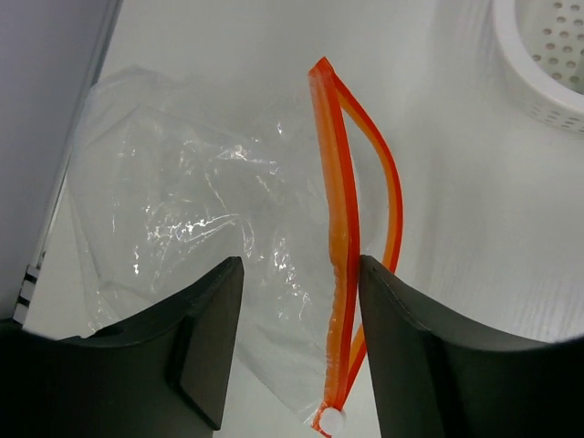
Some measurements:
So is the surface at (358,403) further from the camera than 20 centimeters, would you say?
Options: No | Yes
Yes
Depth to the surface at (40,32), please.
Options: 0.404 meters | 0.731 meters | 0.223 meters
0.404 meters
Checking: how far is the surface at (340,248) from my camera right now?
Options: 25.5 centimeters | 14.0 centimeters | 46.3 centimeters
14.0 centimeters
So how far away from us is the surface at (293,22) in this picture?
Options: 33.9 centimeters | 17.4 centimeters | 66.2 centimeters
33.9 centimeters
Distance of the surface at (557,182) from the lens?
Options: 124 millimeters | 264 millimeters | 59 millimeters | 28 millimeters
264 millimeters
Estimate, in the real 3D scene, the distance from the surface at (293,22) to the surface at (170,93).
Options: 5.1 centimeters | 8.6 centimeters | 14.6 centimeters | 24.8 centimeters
14.6 centimeters
